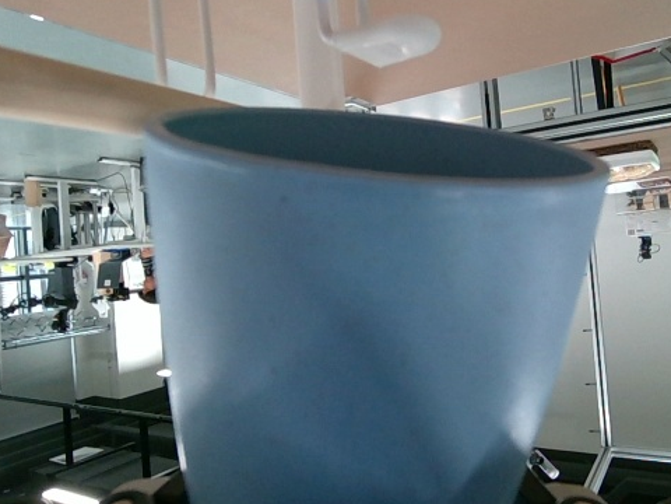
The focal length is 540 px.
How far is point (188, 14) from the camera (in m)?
0.453
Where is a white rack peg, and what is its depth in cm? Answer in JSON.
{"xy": [312, 16], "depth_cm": 16.3}
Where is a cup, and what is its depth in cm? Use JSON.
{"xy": [368, 368], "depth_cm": 7.5}
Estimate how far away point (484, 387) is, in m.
0.080
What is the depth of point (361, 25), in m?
0.154
